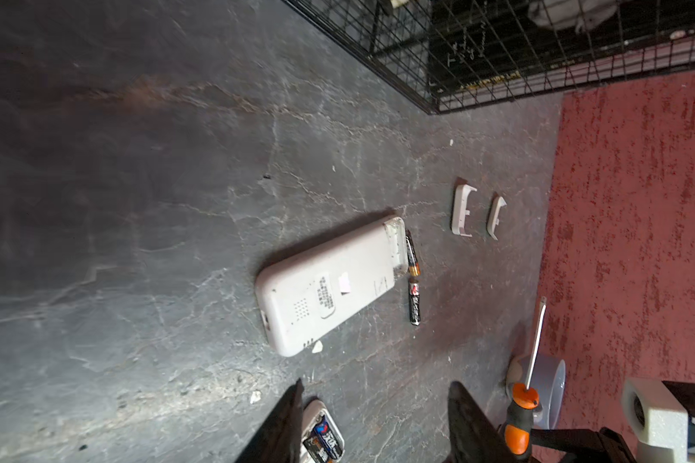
### What distance along the pointing axis separates the jaws from the screwdriver near [523, 394], in cm? Roughly is fine. Answer in a sentence.
Only counting the approach direction, the screwdriver near [523, 394] is forward of the fingertip plane by 8 cm.

### sideways move needed to align with the screwdriver near [523, 394], in cm? Roughly is fine. Answer in a sentence.
Laterally, the screwdriver near [523, 394] lies away from the gripper tips by 11 cm right.

